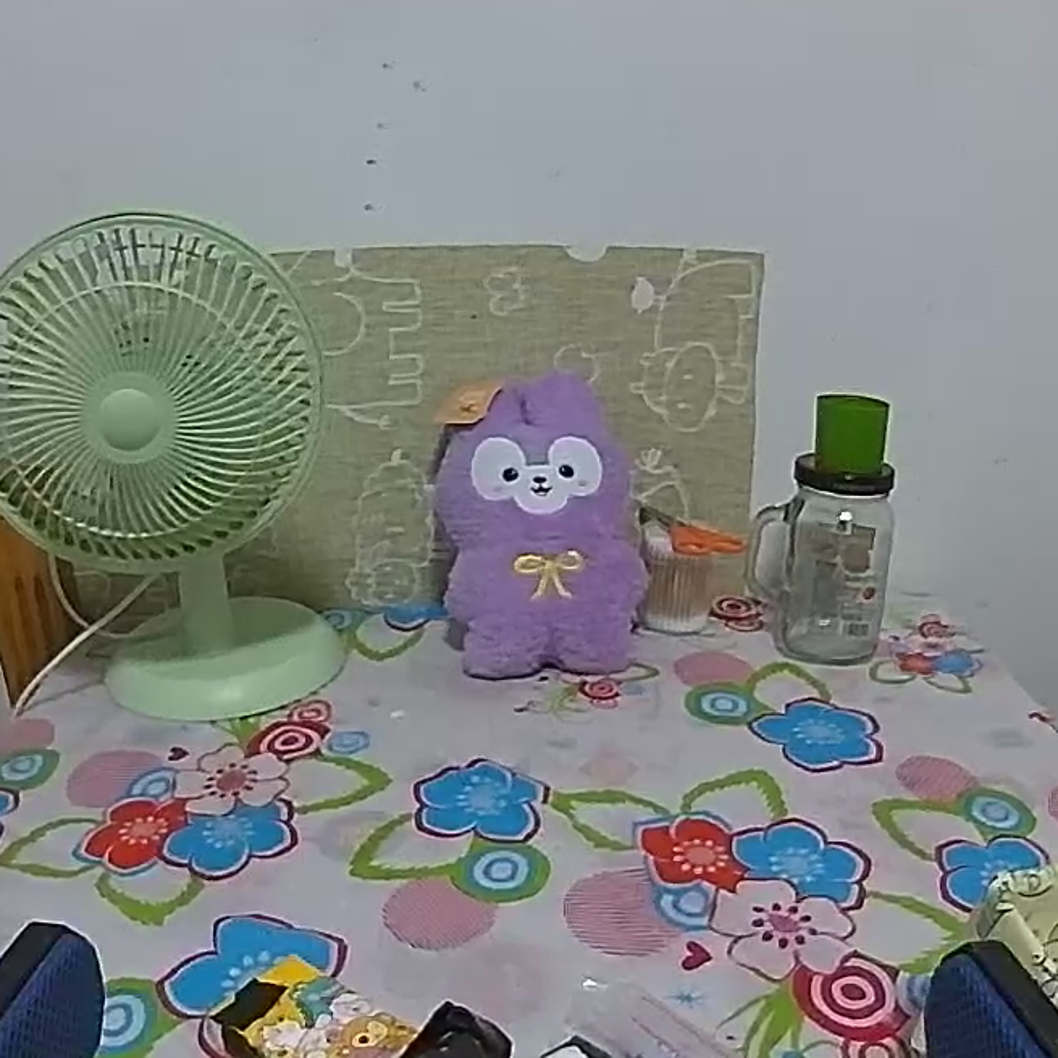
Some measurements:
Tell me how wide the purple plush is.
approximately 129 mm
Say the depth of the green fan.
approximately 491 mm
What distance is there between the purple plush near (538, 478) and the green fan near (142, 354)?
approximately 289 mm
